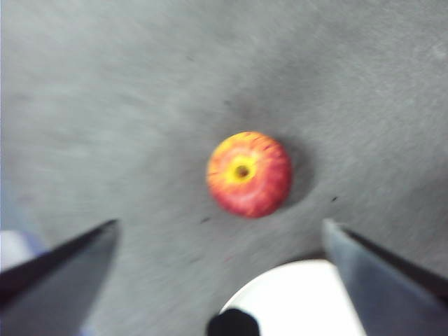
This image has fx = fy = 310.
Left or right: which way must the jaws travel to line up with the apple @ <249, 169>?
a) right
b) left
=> a
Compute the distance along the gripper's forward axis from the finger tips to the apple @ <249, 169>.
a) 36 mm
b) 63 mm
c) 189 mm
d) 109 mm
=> d
